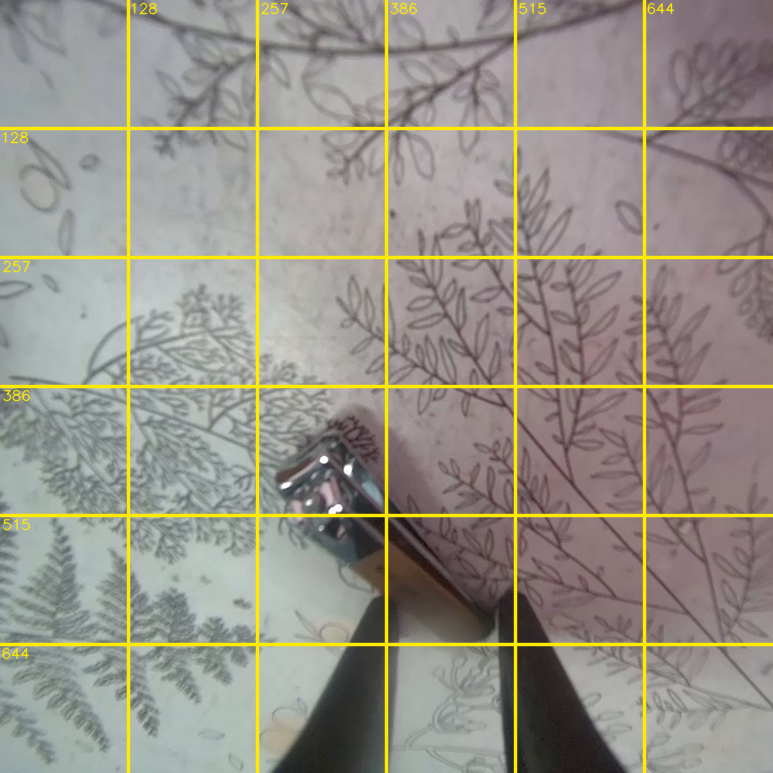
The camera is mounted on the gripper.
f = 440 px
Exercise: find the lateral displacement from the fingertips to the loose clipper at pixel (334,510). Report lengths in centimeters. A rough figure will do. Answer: Left 2 cm
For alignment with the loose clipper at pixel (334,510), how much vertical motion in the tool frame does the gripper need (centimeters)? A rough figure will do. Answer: Up 3 cm
